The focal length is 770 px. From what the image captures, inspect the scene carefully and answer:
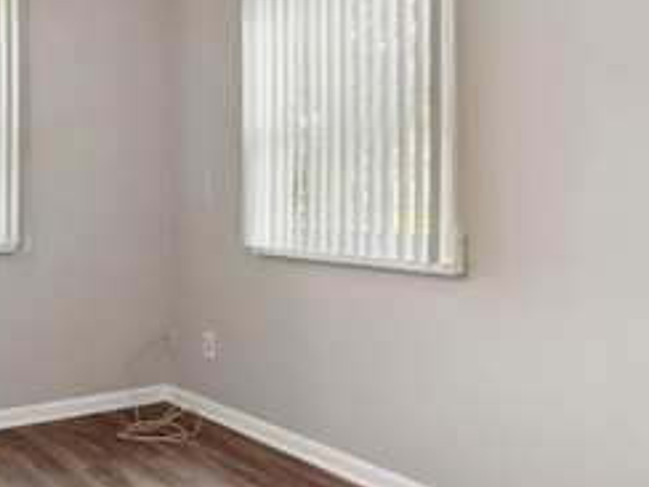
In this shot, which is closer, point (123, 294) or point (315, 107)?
point (315, 107)

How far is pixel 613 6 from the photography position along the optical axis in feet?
7.72

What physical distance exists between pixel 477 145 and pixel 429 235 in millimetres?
349

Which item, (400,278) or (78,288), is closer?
(400,278)

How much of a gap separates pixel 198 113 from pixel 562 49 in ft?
6.58

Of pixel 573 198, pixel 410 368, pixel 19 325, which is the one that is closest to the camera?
pixel 573 198

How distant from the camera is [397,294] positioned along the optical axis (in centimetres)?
301

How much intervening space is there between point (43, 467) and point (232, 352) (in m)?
1.06

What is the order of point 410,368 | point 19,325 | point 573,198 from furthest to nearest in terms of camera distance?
point 19,325 > point 410,368 > point 573,198

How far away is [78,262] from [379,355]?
166 centimetres

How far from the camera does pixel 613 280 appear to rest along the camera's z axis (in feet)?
7.93

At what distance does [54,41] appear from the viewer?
11.9 feet

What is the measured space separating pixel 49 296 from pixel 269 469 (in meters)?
1.38

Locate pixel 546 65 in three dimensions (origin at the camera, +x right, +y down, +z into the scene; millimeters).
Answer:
(659, -557, 2508)

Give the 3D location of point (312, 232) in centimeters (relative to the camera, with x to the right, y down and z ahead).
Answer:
(-7, -5, 330)

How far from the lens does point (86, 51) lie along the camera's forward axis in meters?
3.76

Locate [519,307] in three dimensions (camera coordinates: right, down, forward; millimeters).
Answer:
(592, 193, 2633)

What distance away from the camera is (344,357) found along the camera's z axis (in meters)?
3.24

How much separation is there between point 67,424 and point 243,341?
963mm

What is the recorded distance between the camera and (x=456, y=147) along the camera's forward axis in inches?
107

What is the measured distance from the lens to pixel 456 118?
2703 millimetres

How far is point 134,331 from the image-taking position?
4066mm

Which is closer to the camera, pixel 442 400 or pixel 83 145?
pixel 442 400
